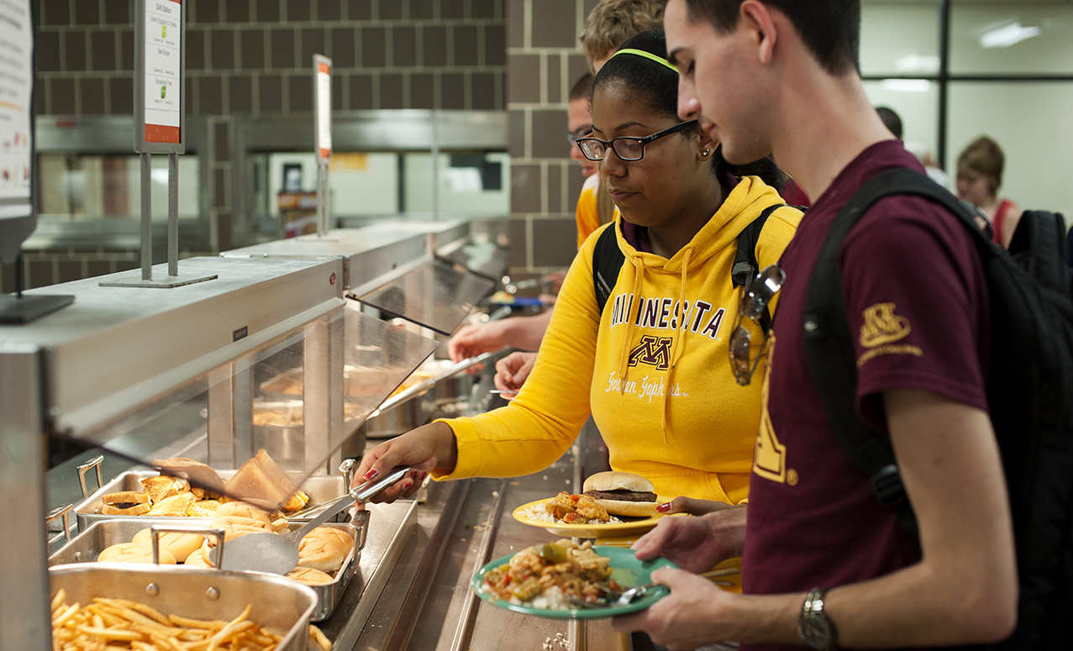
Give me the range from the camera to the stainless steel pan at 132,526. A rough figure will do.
approximately 2.0 meters

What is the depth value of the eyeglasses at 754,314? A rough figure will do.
approximately 1.5 meters

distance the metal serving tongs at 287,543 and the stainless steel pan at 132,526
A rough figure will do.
approximately 0.3 meters

